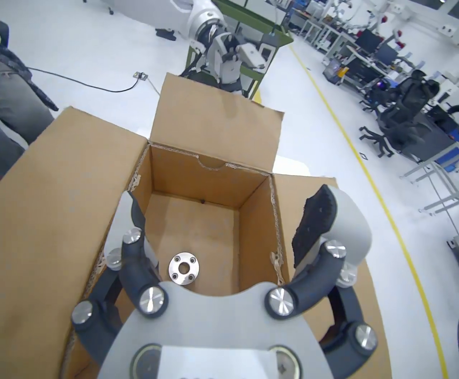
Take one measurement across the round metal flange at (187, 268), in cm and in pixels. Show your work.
True size ~ 5.5 cm
Edge pixels: (168, 268), (199, 268)
Apparent size = 199 - 168 = 31 px
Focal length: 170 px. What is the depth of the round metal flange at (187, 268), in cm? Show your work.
Distance from the camera = focal length * true size / apparent size = 170 * 5.5 / 31 = 30.2 cm
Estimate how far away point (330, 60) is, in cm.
388.3
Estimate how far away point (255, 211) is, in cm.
34.9
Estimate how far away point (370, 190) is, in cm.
186.8
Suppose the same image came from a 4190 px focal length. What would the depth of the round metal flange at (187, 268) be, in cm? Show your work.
Distance from the camera = focal length * true size / apparent size = 4190 * 5.5 / 31 = 743.4 cm
